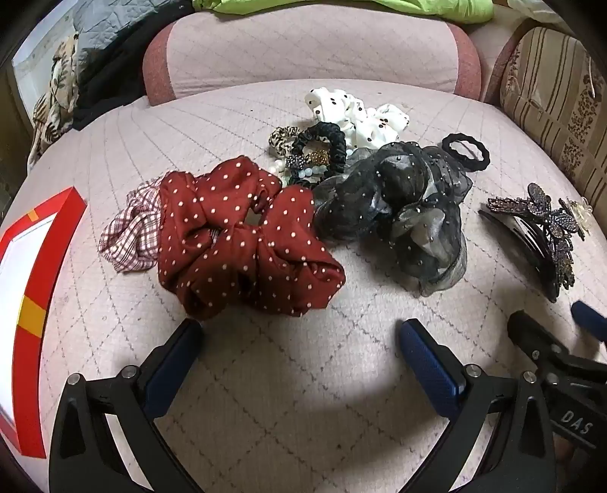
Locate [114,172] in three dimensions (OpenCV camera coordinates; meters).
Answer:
(-0.227, -0.098, 0.201)

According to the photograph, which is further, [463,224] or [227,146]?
[227,146]

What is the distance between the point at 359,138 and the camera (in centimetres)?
15.7

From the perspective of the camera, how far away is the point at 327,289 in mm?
104

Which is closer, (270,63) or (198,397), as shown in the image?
(198,397)

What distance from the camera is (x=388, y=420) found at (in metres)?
0.08

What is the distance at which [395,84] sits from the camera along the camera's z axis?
35.3cm

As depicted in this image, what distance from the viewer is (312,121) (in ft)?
0.75

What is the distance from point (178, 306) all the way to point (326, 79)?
0.45 meters

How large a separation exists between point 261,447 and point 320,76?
1.686 ft

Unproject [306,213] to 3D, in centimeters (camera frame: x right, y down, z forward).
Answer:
(0.2, -1.9, 10.9)

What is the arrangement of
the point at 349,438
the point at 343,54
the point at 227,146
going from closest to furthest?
the point at 349,438 < the point at 227,146 < the point at 343,54

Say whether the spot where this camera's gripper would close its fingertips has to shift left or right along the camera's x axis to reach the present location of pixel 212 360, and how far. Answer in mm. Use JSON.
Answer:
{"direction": "left", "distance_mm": 44}

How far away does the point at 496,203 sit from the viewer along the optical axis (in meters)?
0.15

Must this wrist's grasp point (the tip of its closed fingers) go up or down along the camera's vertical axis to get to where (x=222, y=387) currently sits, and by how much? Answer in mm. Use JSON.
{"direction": "down", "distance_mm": 29}

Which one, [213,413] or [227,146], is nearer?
[213,413]

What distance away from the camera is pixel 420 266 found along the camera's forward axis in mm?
99

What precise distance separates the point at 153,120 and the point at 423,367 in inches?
18.22

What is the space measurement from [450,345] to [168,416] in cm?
15.0

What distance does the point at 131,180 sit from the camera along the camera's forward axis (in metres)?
0.19

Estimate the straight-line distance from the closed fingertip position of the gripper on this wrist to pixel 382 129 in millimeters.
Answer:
151

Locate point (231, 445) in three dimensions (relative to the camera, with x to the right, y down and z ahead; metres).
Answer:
(-0.032, 0.087, 0.076)

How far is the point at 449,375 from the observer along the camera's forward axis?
0.06 metres

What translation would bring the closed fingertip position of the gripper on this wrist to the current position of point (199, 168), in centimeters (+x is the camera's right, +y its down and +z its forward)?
(-9.2, -11.2, 5.6)

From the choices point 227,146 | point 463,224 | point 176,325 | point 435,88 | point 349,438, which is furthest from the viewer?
point 435,88

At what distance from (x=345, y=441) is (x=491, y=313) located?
11.2 cm

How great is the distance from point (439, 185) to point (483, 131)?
317 mm
